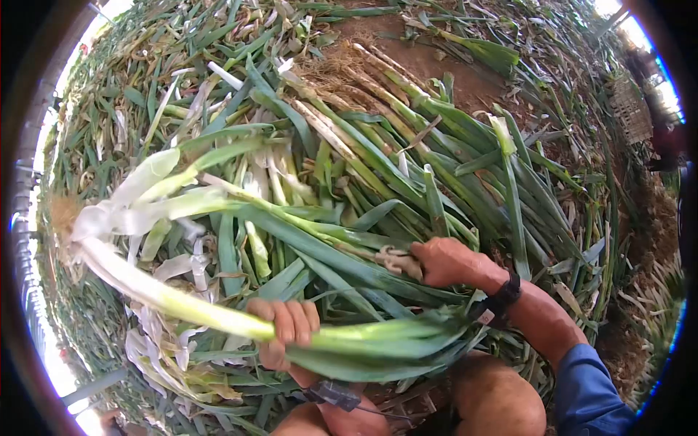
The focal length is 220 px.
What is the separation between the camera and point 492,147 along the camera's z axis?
51.9 centimetres

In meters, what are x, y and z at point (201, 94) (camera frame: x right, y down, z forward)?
(-0.491, -0.407, 0.506)

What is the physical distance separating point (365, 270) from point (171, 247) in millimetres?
465

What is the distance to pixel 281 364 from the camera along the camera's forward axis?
0.214 metres

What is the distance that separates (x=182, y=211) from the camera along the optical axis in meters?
0.274

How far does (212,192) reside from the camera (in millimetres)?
330

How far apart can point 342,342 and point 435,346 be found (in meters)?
0.141

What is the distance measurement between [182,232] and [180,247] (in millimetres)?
39

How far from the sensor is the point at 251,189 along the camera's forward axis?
502 millimetres

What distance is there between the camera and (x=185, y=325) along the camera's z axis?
1.181 ft

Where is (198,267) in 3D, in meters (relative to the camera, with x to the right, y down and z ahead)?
(-0.350, 0.104, 0.403)

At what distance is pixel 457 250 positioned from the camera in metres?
0.330

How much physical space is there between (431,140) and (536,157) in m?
0.408

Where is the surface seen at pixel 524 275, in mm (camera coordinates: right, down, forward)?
(442, 142, 446)

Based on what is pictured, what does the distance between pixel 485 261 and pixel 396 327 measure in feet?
0.561

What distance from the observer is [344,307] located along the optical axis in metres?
0.551

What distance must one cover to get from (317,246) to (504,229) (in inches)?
19.45

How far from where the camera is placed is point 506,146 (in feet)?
1.530
